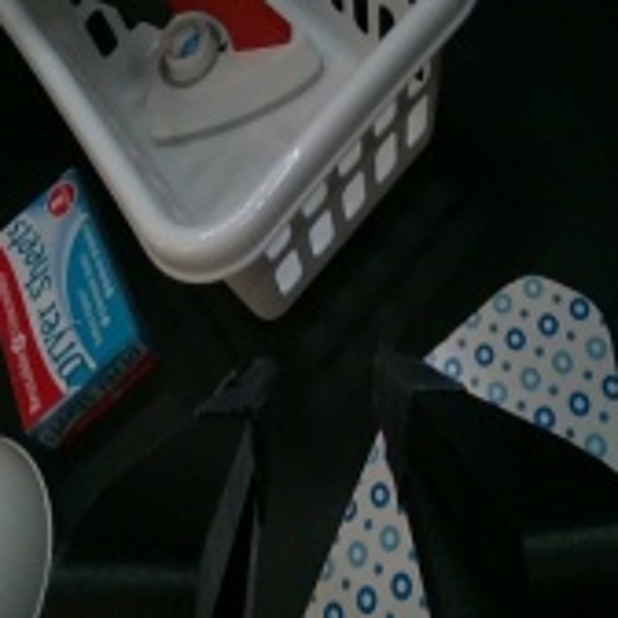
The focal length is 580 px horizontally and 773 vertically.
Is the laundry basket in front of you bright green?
No, the laundry basket is white or light grey.

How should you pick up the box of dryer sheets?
Grip its narrow sides gently, without crushing it

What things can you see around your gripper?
Laundry basket, dryer sheets box, circle-patterned item, white rounded object

which of pixel (16, 480) and the point at (380, 579) does the camera see from farther away
pixel (16, 480)

